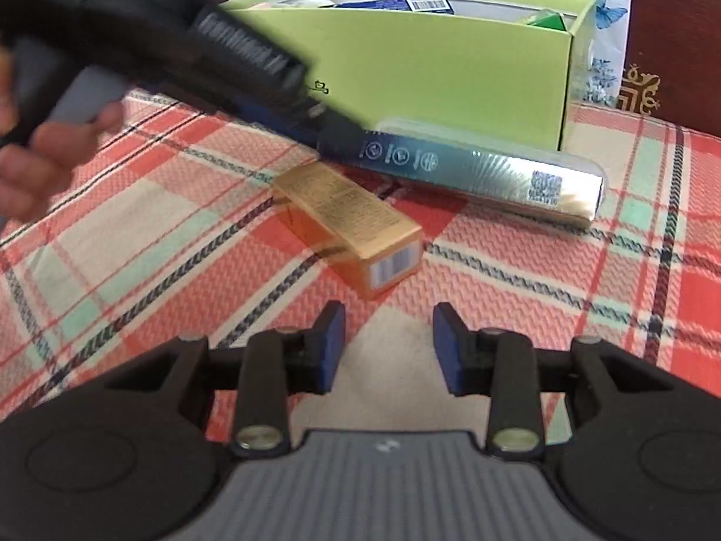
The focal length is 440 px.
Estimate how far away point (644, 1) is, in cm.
28.1
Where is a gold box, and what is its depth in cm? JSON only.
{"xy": [351, 219], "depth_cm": 18.0}
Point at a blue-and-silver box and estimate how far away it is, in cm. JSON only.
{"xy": [480, 172], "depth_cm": 19.6}
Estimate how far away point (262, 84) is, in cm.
12.4
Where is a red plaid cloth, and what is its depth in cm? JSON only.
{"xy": [680, 295], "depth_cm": 16.8}
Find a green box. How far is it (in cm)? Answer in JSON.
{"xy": [445, 72], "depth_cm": 23.6}
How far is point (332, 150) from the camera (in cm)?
17.8
